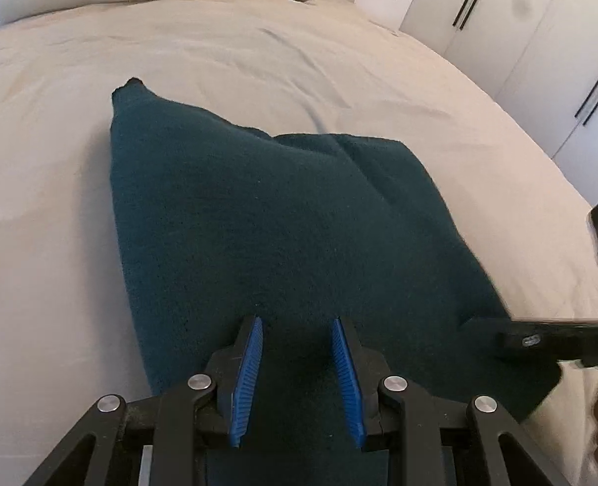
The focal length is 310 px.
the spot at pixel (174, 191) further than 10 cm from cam yes
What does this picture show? A dark teal piece of fabric lies on a beige bed-like surface, with a black gripper with blue pads in front of it.
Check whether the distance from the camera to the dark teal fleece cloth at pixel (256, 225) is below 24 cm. yes
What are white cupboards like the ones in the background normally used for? Storing clothes or household things
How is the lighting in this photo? The lighting is soft and fairly dim, with no harsh shadows.
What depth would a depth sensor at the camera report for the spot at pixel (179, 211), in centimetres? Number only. 14.7
